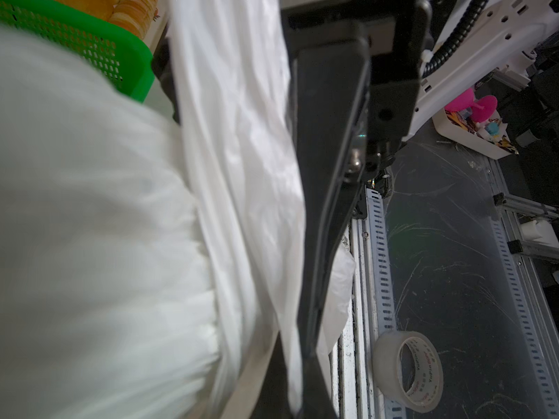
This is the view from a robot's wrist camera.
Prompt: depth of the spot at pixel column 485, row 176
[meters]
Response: Roughly 0.63 m.

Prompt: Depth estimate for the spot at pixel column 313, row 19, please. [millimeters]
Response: Around 67 mm.

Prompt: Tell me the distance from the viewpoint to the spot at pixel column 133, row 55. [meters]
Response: It's about 0.35 m away.

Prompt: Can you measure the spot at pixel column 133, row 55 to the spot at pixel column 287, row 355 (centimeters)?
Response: roughly 44 cm

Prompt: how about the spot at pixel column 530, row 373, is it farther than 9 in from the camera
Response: Yes.

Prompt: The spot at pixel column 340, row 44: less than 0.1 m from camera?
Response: Yes.

